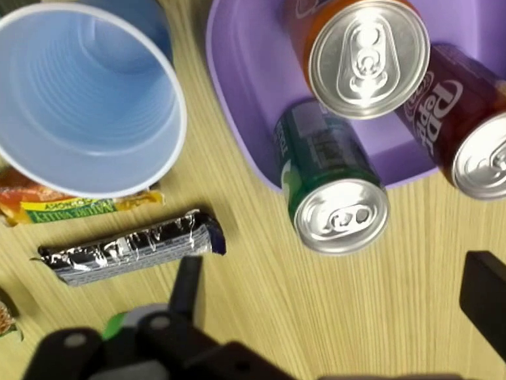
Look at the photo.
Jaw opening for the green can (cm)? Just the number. 5
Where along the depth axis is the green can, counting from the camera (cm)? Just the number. 25
